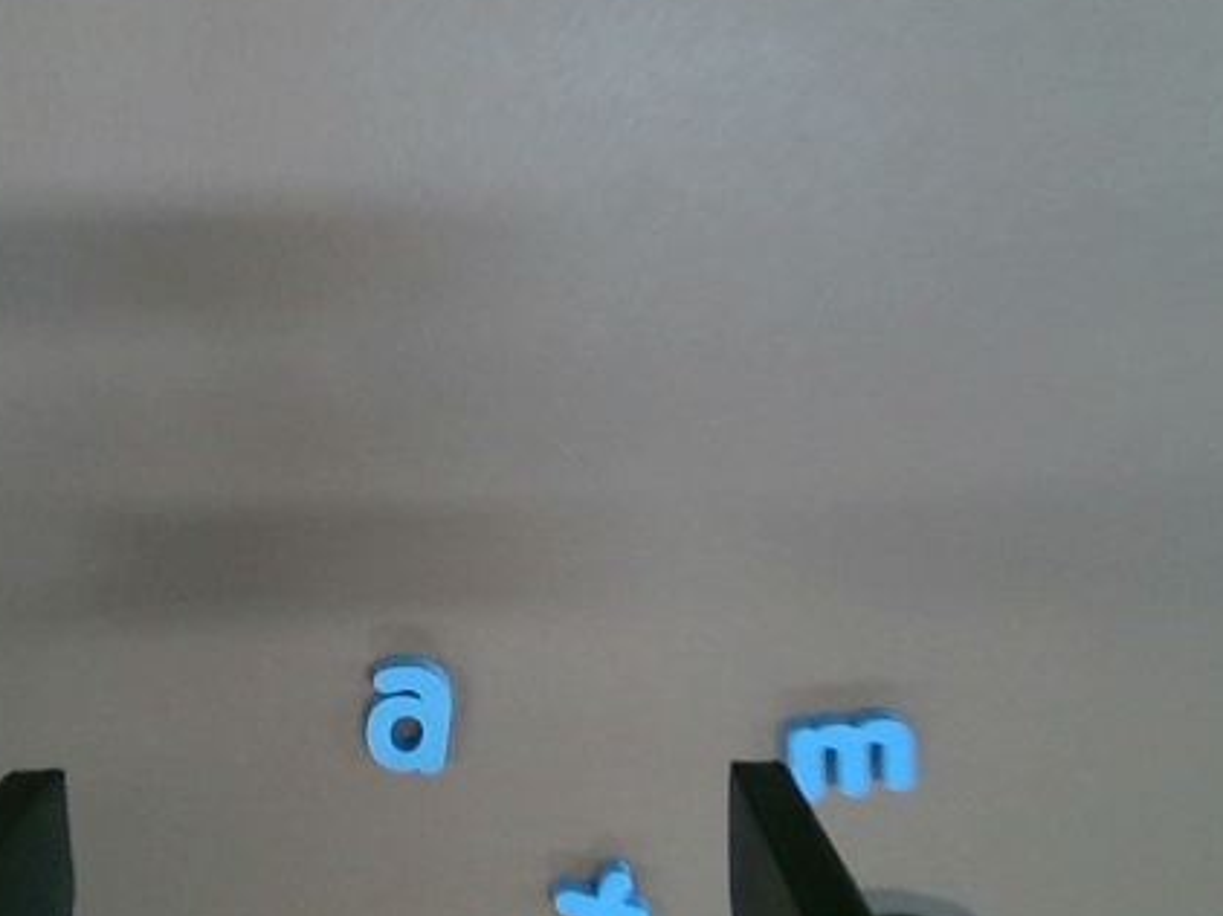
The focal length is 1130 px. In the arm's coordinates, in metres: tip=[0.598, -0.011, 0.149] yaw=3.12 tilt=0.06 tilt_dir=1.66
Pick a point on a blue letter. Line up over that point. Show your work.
Blue letter: at (412, 714)
Spot straight below the gripper: (425, 494)
Gap right in the image ≈ -0.005 m
Gap up in the image ≈ -0.064 m
Image right, in the arm's axes = (cos(yaw), sin(yaw)) = (cos(3.12), sin(3.12)) = (-1.000, 0.022)
Image up, in the arm's axes = (-sin(yaw), cos(yaw)) = (-0.022, -1.000)
Move = gap right · image right + gap up · image up = -0.005 · (-1.000, 0.022) + (-0.064) · (-0.022, -1.000) = (0.006, 0.064) m
Target = tip + move = (0.598, -0.011) + (0.006, 0.064) = (0.604, 0.053) m
Length of the move = √(0.006² + 0.064²) = 0.064 m
Already lined up (within 0.02 m)? 0.064 ≥ 0.02, so no
